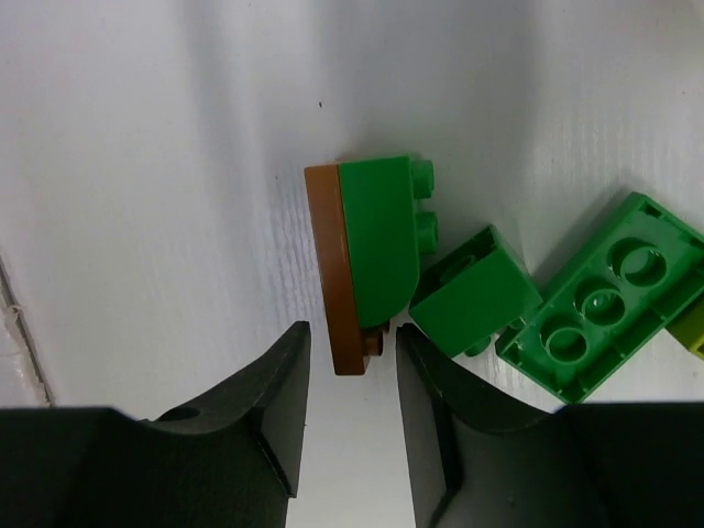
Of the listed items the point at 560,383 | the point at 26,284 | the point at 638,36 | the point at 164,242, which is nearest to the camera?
the point at 638,36

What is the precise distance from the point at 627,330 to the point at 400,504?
0.114 meters

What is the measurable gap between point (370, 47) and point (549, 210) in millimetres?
75

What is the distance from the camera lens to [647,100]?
0.121 m

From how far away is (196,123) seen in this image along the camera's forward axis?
0.150m

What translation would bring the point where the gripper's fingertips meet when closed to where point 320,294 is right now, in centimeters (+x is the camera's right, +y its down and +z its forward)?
(-1.2, -1.2, 1.1)

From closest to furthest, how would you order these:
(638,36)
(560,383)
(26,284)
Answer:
(638,36) < (560,383) < (26,284)

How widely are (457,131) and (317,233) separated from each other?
0.055m

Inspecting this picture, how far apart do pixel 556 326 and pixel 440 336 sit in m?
0.041

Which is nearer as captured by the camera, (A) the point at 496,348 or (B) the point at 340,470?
(A) the point at 496,348

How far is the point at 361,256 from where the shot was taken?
0.120 meters

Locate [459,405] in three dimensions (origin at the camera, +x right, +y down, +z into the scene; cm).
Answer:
(1.8, 2.5, 7.8)

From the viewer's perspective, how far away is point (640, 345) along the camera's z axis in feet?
0.423

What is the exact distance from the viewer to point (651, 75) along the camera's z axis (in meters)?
0.119

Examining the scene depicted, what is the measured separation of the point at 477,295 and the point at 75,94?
0.158 meters

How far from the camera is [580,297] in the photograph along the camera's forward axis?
0.433 feet

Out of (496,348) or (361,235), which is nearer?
(361,235)

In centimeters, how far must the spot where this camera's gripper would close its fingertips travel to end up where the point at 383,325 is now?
1.9

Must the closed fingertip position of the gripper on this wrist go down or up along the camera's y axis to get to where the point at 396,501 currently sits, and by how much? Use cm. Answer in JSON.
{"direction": "down", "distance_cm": 7.6}

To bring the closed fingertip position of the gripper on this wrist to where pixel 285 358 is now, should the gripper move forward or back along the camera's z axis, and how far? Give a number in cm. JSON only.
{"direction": "back", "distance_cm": 4.1}

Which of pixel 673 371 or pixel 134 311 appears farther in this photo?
pixel 134 311

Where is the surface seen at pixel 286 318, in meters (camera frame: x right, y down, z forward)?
(-0.028, 0.019, 0.166)

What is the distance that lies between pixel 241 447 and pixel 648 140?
0.440 ft

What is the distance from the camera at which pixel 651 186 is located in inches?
5.02

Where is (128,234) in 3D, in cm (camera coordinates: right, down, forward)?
(-9.1, -1.4, 16.9)

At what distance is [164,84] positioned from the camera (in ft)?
0.487

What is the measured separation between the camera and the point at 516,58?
125 mm
